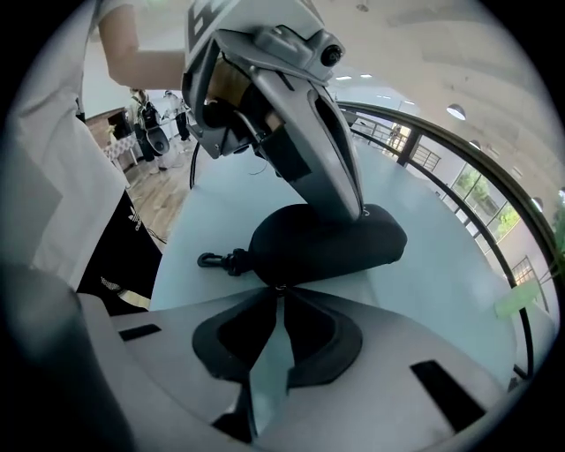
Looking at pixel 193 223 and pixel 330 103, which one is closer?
pixel 330 103

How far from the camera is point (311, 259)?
0.09 m

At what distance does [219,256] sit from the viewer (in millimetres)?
127

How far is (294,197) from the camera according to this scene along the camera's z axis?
0.21 metres

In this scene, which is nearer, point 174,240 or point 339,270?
point 339,270

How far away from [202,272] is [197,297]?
25 millimetres

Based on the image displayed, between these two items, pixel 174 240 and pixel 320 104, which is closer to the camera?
pixel 320 104

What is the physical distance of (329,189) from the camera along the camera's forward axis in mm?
89

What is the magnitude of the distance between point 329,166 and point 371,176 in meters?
0.34

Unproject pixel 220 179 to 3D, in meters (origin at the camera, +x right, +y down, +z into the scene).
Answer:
(-0.116, -0.079, 0.226)

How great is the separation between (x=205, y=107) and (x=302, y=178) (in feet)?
0.29

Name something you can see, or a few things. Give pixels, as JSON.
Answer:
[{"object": "black glasses case", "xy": [328, 242]}]

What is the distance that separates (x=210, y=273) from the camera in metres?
0.12

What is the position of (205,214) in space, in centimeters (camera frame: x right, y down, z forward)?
(-10.6, -1.0, 16.6)

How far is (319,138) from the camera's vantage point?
7.6 centimetres

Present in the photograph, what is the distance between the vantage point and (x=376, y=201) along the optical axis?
236mm

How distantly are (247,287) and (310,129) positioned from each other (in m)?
0.14

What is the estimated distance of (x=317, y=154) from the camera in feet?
0.25
